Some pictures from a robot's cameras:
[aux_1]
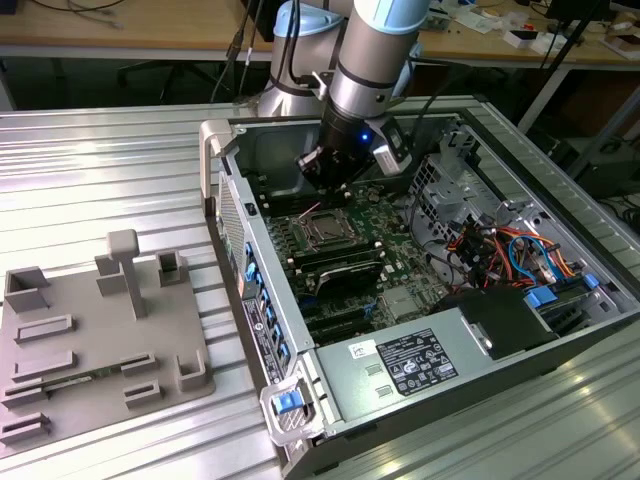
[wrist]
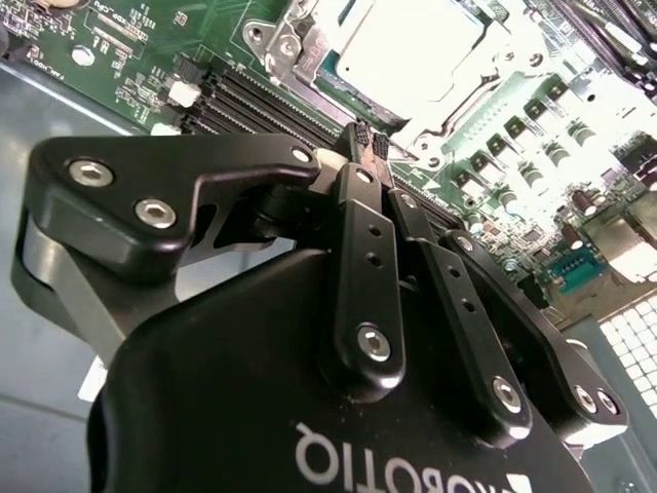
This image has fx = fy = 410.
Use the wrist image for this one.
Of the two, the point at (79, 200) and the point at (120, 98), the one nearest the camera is the point at (79, 200).
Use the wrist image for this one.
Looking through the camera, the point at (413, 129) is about 17.0 centimetres away.
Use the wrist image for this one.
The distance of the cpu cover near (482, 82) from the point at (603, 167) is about 8.0 centimetres.
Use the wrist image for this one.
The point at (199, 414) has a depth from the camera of 5.5 centimetres.
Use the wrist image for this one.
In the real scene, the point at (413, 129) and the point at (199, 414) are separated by 14.6 centimetres, point to point.
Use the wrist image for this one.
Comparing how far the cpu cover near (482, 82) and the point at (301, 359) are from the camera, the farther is the cpu cover near (482, 82).
